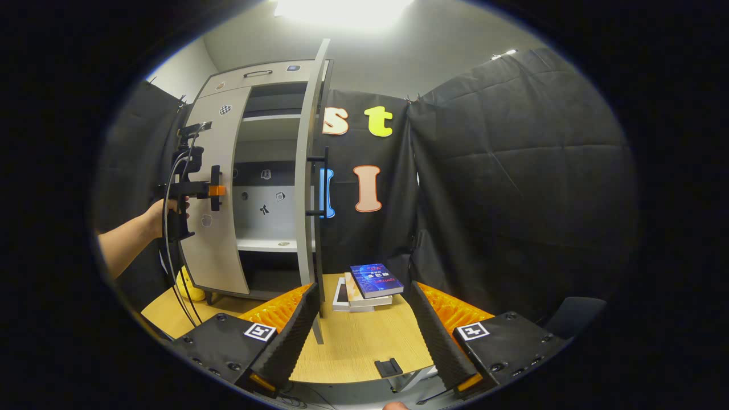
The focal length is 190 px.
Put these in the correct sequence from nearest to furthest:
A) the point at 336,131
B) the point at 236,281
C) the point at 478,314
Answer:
the point at 478,314
the point at 236,281
the point at 336,131

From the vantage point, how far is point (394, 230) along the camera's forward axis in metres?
0.95

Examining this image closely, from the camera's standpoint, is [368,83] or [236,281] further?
[368,83]

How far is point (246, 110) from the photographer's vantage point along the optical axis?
49.3 centimetres

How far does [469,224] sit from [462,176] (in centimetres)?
22.0

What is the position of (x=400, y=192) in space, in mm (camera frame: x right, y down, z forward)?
(180, -101, 934)

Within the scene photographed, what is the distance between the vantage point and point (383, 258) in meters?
0.97

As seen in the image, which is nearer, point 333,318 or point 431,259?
point 333,318

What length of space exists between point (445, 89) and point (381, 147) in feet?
1.61

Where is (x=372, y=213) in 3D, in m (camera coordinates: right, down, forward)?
(0.036, 0.026, 0.929)

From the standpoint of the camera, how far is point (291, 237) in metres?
0.56

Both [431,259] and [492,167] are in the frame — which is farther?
[431,259]

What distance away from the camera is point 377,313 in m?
0.59

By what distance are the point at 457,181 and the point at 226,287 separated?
0.94 m

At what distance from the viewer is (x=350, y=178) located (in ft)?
2.88

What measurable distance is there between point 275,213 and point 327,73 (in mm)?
591

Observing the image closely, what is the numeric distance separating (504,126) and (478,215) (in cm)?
39.0

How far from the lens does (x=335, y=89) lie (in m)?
0.80

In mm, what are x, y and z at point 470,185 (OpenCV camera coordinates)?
(396, -100, 605)

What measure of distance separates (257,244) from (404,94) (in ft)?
3.79

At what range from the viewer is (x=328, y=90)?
17.25 inches

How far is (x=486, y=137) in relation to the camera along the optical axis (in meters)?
0.49

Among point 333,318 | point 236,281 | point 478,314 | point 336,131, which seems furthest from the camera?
point 336,131
